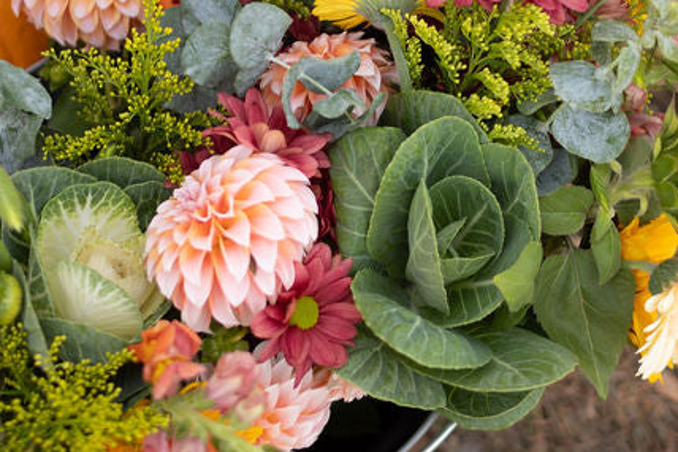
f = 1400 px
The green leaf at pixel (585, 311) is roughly 5.0 centimetres across.
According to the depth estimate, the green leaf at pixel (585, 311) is 70.5 centimetres from the camera.
